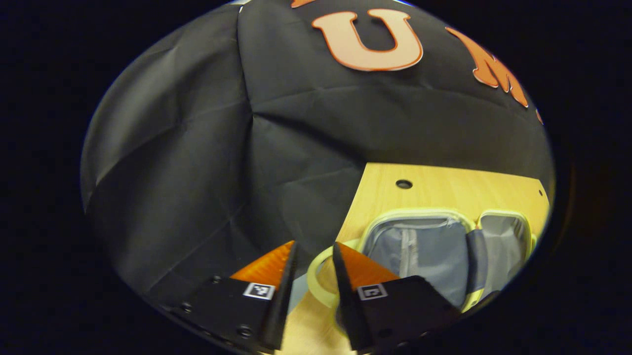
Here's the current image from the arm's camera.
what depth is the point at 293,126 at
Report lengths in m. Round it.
0.56

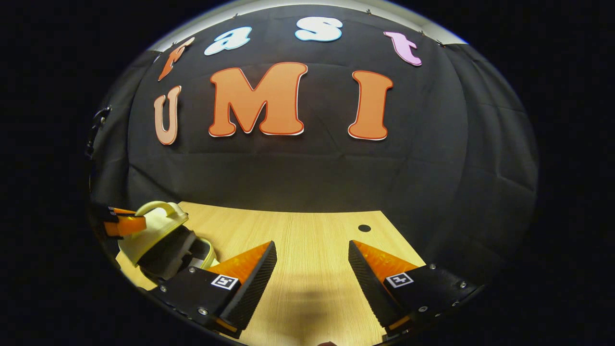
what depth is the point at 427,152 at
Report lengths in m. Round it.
0.54

